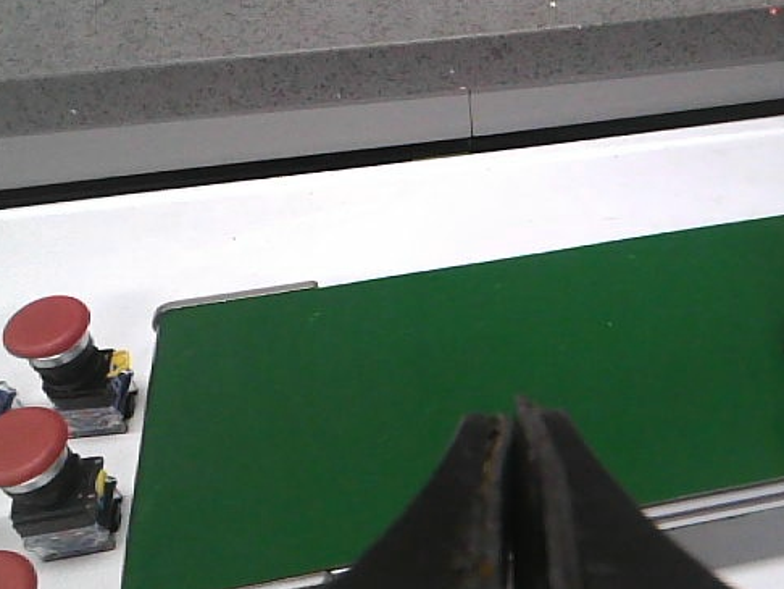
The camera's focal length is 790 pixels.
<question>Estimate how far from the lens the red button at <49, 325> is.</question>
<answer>Roughly 37.4 centimetres.</answer>
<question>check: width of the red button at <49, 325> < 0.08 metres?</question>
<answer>yes</answer>
